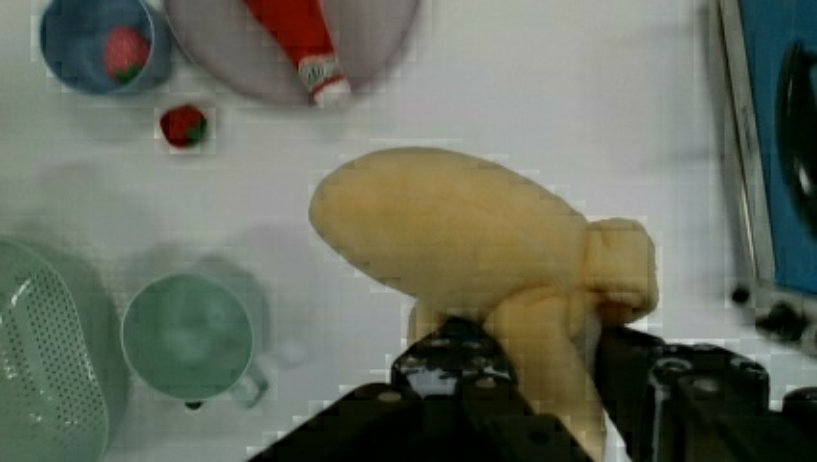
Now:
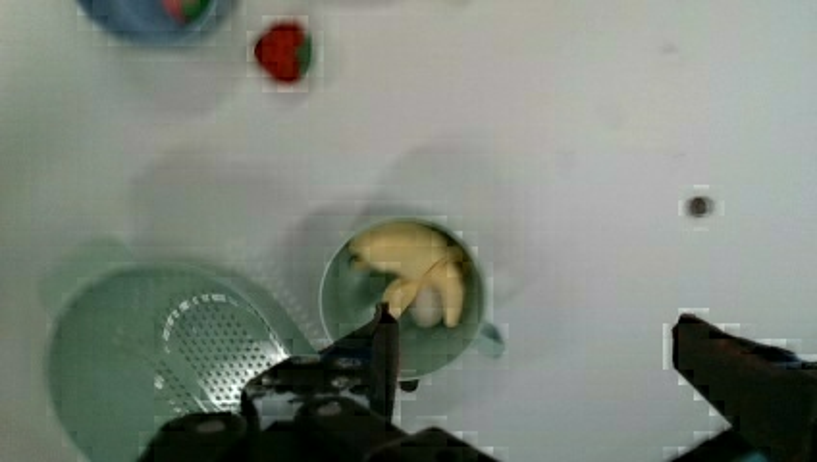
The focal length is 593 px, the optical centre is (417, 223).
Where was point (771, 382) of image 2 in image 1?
on the gripper
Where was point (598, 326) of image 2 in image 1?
[706, 252]
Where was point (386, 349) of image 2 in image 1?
on the gripper
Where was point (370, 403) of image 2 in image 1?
on the gripper
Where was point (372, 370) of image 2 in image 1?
on the gripper
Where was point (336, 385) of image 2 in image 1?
on the gripper
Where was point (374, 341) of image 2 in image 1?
on the gripper
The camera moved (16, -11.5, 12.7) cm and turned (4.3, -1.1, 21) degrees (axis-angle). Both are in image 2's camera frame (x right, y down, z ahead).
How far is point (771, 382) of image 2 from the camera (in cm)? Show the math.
Same point in image 1: it moves with the camera, so can't triangulate
Estimated depth ≈ 12.5 cm
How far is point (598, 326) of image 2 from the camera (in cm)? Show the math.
Same point in image 1: (706, 252)
Lens distortion: small
Without the rotation = (706, 252) rotated by (-4.3, 1.1, -21) degrees = (719, 187)
Disparity in y = 187 − 326 = -139 px
Pixels from centre = 187 − 223 = -36 px
Depth = (focal length × move down − pixels from centre × move ahead) / disparity = (593 × (-11.5) − (-36) × 12.7) / (-139) = (-6819.5 − (-457.2)) / (-139) = -6362.3 / (-139) = 45.8 cm
